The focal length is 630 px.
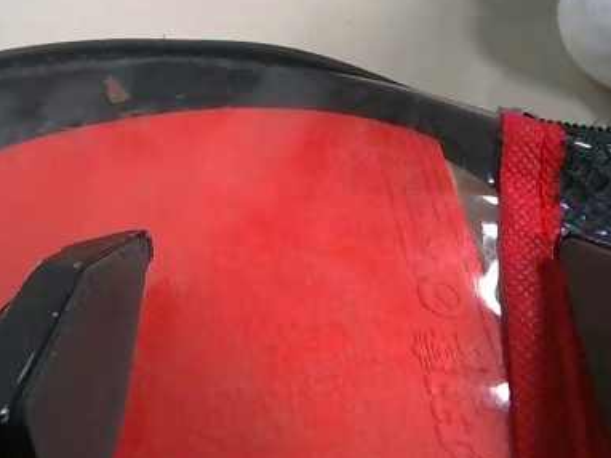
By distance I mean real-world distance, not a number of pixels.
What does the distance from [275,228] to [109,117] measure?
0.046 metres

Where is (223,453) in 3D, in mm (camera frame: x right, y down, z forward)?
(-13, 34, 98)

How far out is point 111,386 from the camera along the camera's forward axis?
0.083 m

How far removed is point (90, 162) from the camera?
0.128 meters

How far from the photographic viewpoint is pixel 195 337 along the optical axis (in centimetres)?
10.7

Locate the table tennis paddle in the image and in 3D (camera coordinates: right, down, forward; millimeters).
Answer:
(320, 293), at (3, 11, 111)

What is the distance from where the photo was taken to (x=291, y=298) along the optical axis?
111mm

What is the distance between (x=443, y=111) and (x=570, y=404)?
0.210 feet

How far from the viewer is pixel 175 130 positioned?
0.133 m

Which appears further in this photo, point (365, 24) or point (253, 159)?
point (365, 24)

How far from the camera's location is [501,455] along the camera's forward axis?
97 mm

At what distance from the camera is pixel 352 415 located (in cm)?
10.1

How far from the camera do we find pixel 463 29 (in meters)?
0.183

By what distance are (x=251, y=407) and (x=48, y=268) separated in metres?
0.042

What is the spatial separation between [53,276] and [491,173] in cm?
8.2

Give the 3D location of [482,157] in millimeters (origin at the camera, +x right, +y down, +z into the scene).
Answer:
(35, -14, 123)

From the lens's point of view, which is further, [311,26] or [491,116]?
[311,26]
